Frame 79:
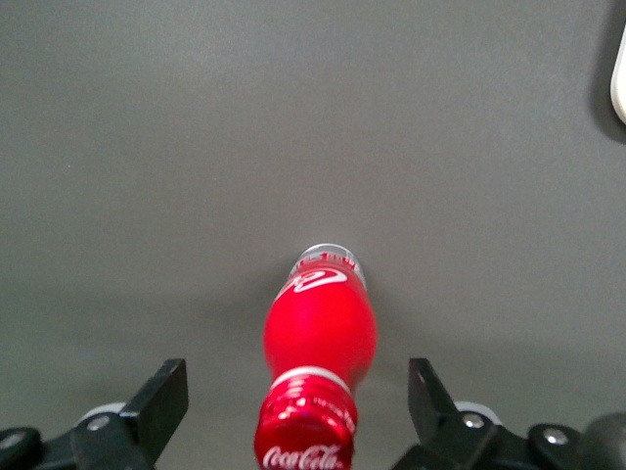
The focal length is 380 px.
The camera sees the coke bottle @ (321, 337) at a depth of 5 inches.
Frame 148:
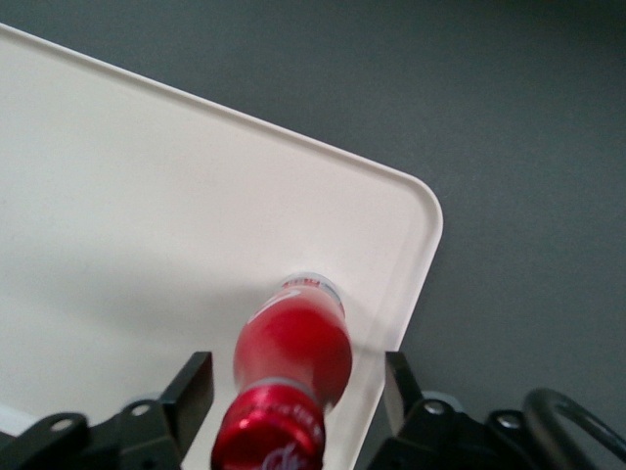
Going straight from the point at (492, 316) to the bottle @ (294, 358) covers 8 inches.
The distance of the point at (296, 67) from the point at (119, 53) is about 5 inches.
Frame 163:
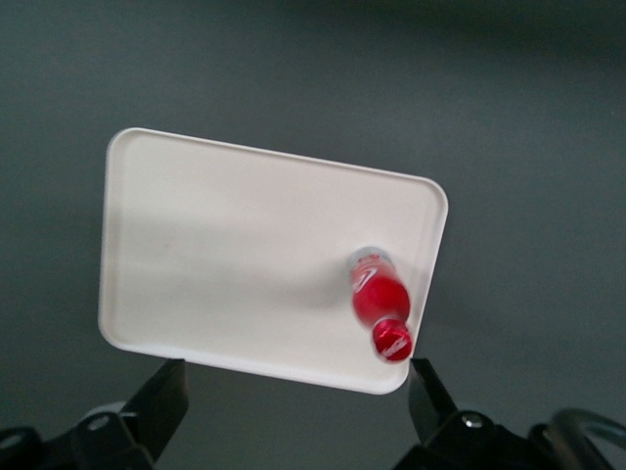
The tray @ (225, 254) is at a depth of 17 inches.
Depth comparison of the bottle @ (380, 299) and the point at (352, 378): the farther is the point at (352, 378).
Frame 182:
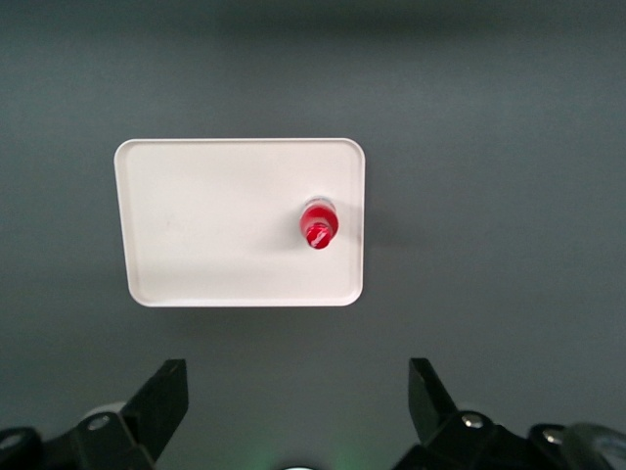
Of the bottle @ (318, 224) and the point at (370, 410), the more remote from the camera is the point at (370, 410).
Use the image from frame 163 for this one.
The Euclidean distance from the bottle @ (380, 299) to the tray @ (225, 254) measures 8 inches.
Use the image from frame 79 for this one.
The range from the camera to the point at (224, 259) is 11 inches.
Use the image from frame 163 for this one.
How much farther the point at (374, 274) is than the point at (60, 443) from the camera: 10 inches.
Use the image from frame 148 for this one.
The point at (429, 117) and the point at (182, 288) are 9 inches apart.
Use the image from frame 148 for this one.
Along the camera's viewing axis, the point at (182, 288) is 11 inches out.
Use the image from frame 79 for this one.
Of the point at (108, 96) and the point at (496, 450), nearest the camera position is the point at (496, 450).
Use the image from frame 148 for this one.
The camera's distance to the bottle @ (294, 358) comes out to 6 inches.
